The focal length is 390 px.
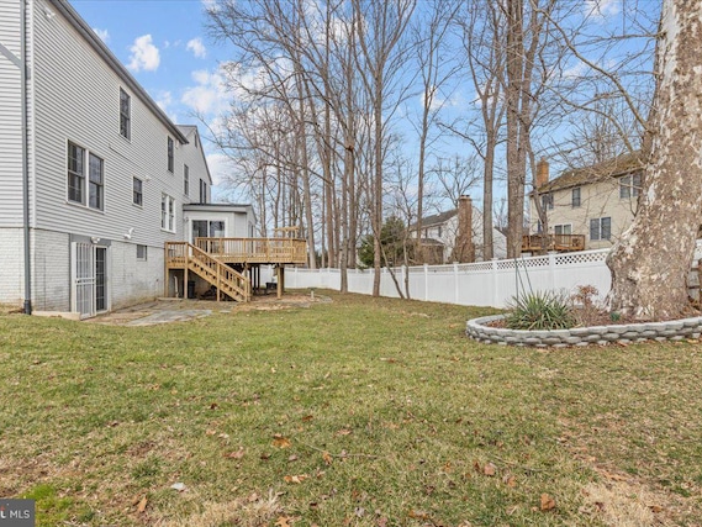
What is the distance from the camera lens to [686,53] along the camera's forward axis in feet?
18.5

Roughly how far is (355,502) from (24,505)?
1799mm

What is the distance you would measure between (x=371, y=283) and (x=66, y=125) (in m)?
13.6

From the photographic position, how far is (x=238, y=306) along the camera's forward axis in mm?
11892

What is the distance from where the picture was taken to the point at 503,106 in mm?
12702

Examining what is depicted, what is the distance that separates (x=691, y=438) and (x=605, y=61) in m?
6.83

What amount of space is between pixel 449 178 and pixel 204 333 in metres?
15.9

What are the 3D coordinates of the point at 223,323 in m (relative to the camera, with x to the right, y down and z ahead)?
(-2.67, 1.27, 8.07)

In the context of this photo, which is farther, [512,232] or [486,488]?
[512,232]

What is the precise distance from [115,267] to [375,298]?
9261 mm

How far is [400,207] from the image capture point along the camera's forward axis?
18812mm

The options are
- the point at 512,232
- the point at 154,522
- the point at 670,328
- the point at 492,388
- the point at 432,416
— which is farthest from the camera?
the point at 512,232

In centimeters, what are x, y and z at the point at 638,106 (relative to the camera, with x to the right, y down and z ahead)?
(650, -355, 887)

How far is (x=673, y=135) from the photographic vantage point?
18.8 feet

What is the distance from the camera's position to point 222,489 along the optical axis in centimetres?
224

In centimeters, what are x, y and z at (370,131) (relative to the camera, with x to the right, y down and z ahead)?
(88, -600, 1760)

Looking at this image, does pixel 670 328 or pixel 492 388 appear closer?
pixel 492 388

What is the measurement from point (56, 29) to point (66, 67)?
77 cm

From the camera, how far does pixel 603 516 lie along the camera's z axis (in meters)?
2.01

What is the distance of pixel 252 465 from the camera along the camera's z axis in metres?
2.50

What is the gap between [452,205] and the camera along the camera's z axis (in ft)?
68.4

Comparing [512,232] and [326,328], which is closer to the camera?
[326,328]

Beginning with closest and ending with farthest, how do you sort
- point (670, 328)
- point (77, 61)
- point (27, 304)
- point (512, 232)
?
1. point (670, 328)
2. point (27, 304)
3. point (77, 61)
4. point (512, 232)
